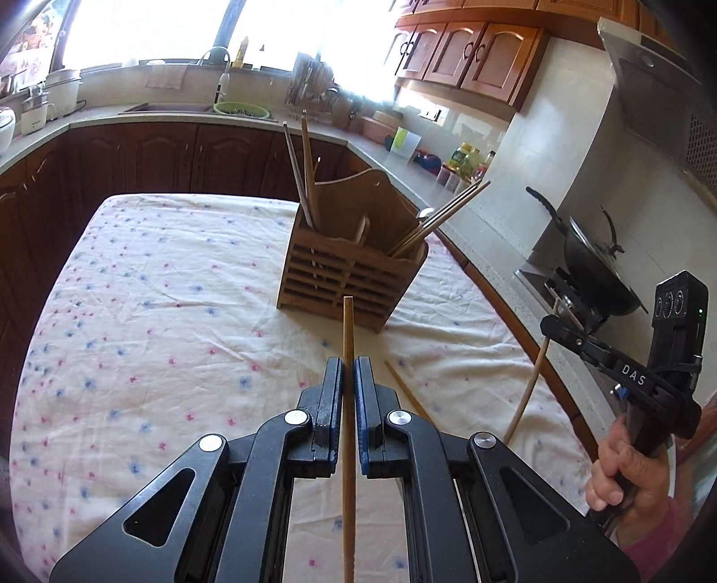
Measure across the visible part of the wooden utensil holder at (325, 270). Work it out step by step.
Real span ~ 14.3 cm
Edges: (286, 256), (406, 289)
Span in pixels = sqrt((406 - 286)**2 + (289 - 256)**2) = 124 px
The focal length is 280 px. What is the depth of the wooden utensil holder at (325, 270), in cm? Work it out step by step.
Distance from the camera = focal length * real span / span in pixels = 280 * 14.3 / 124 = 32.3 cm
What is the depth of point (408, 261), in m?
0.298
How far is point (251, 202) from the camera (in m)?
0.508
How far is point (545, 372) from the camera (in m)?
0.428
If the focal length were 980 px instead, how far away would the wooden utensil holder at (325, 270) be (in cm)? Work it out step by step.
Distance from the camera = focal length * real span / span in pixels = 980 * 14.3 / 124 = 113.0 cm
